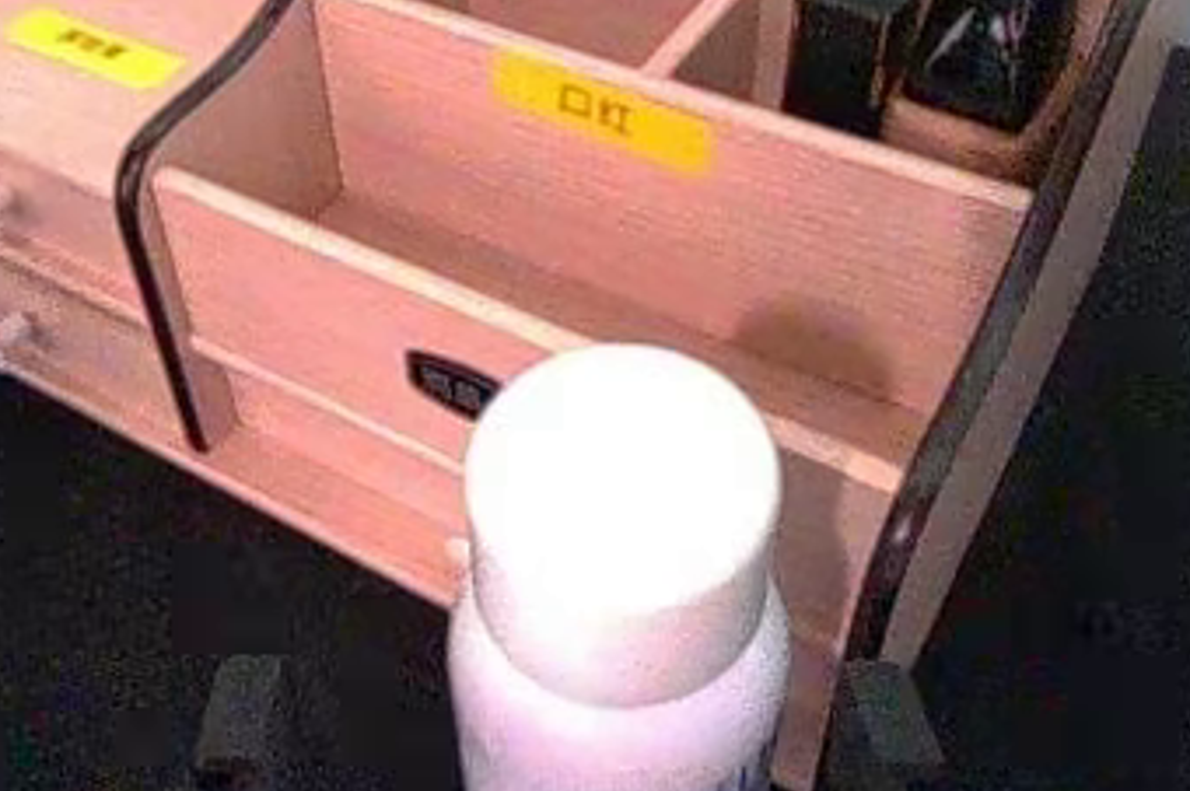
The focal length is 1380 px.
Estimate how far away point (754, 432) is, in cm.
15.4
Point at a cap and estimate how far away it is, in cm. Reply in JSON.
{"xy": [621, 456], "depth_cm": 15.3}
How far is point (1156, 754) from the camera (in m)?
0.27
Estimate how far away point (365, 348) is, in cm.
27.2
